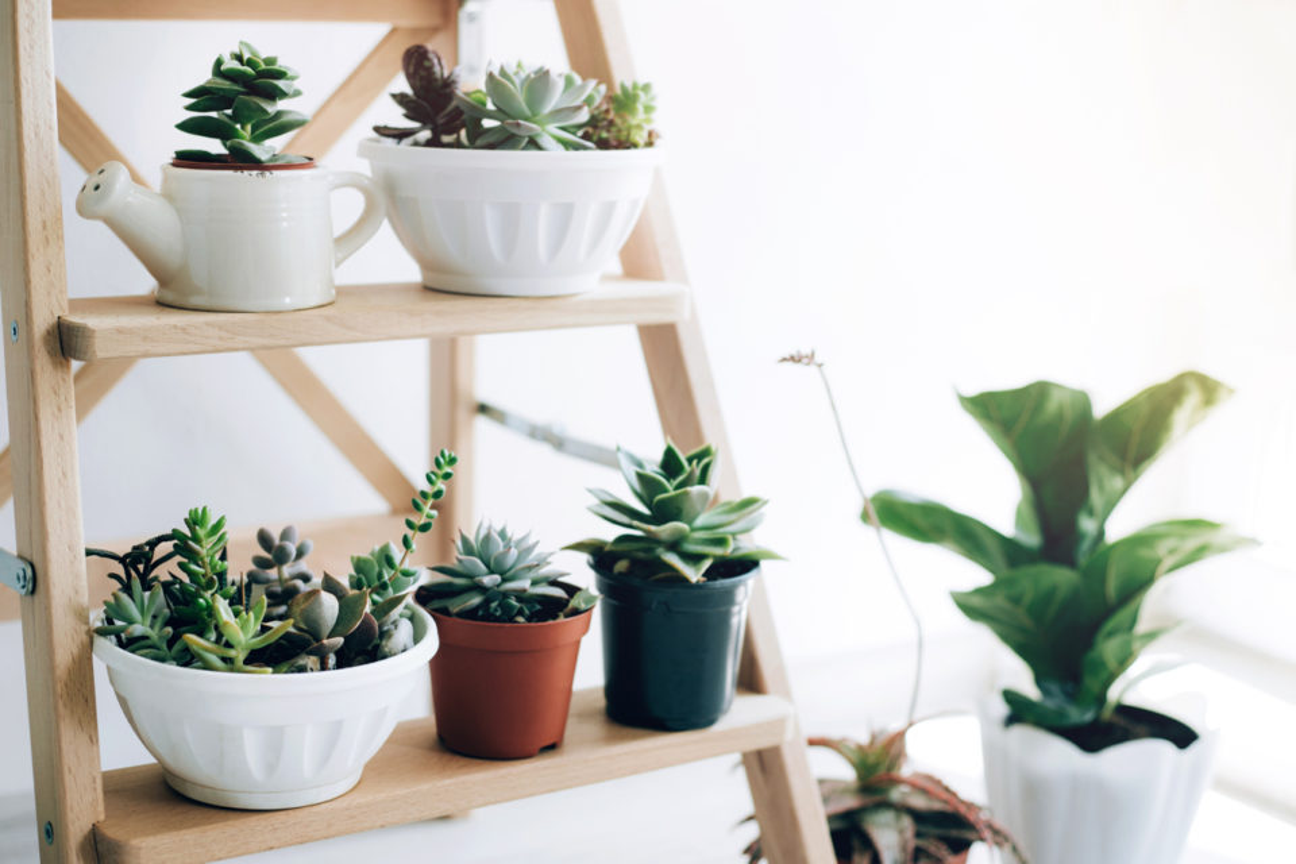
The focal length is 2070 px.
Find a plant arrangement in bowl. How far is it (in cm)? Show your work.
Pixel: (262, 659)
Opposite edges: (108, 675), (435, 640)
Span in pixels = sqrt((435 - 108)**2 + (675 - 640)**2) = 329 px
Actual span ~ 18.8 cm
Distance from the camera = focal length * actual span / span in pixels = 2070 * 18.8 / 329 = 118.3 cm
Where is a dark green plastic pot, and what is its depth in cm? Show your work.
Pixel: (671, 648)
Opposite edges: (650, 728), (687, 583)
Span in pixels = sqrt((687 - 650)**2 + (728 - 583)**2) = 150 px
Actual span ~ 9.5 cm
Distance from the camera = focal length * actual span / span in pixels = 2070 * 9.5 / 150 = 131.1 cm
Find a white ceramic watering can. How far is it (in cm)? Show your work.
Pixel: (234, 232)
Opposite edges: (77, 211), (363, 243)
Span in pixels = sqrt((363 - 77)**2 + (243 - 211)**2) = 288 px
Actual span ~ 16.3 cm
Distance from the camera = focal length * actual span / span in pixels = 2070 * 16.3 / 288 = 117.2 cm
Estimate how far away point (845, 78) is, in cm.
194.9
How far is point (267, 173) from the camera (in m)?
1.170
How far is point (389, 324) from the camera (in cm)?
120.8
